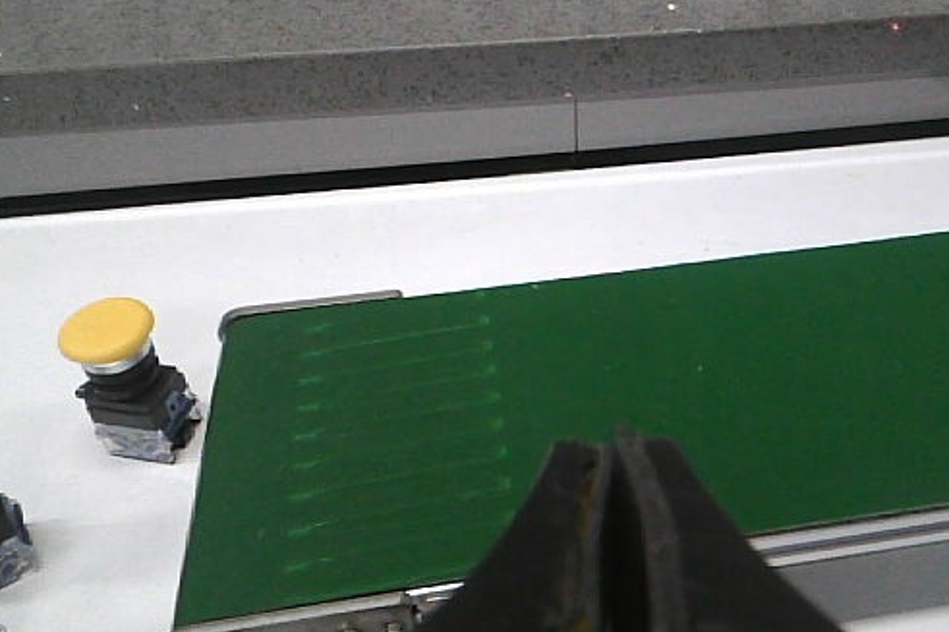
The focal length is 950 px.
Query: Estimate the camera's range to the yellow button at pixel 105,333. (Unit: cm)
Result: approximately 40.6 cm
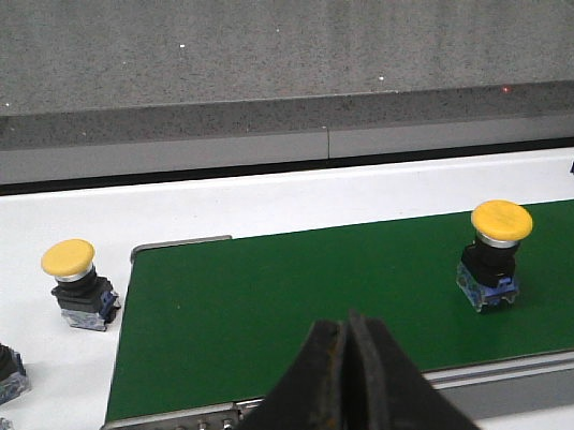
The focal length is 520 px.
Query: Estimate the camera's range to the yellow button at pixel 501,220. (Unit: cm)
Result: approximately 34.0 cm
